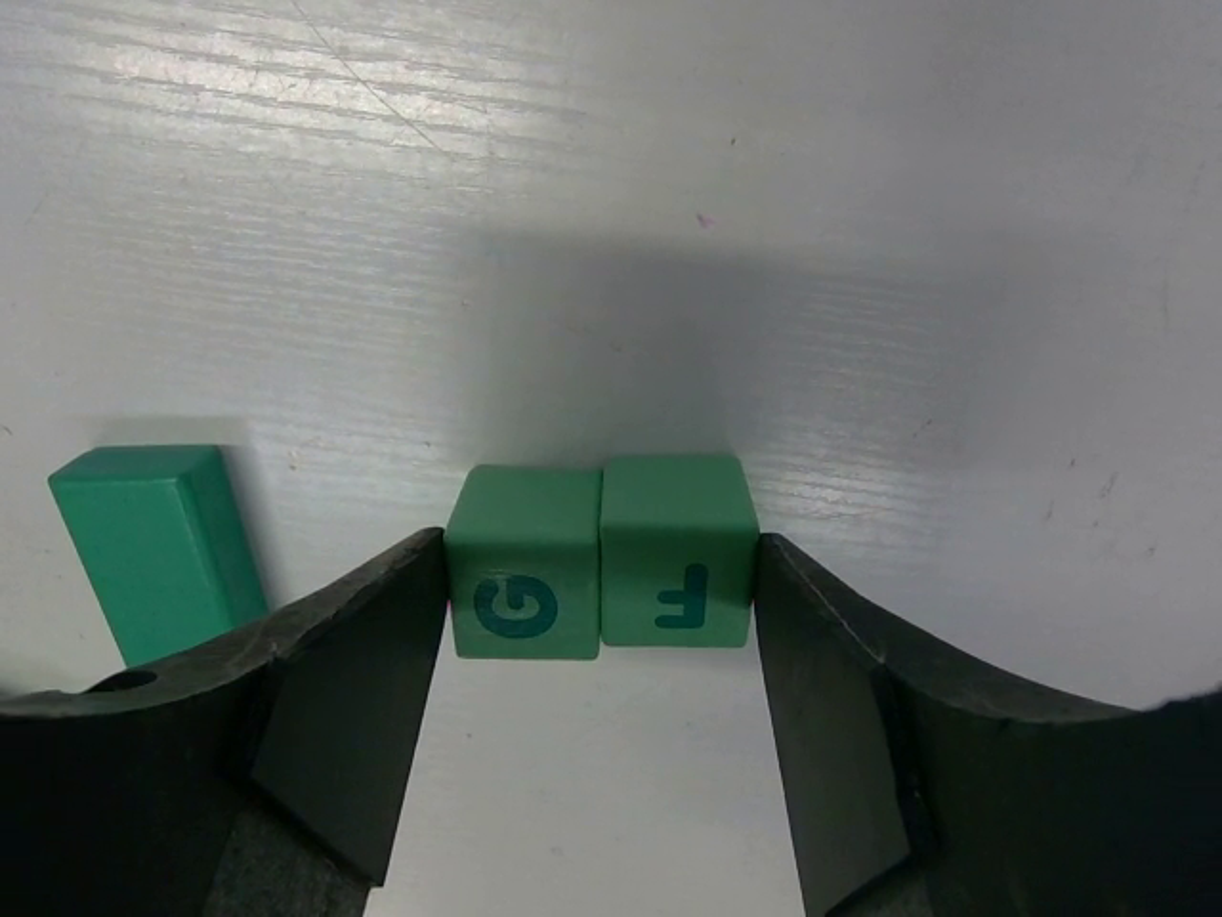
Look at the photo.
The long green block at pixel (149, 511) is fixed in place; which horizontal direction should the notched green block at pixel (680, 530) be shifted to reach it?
Left
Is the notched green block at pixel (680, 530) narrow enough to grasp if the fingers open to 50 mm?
Yes
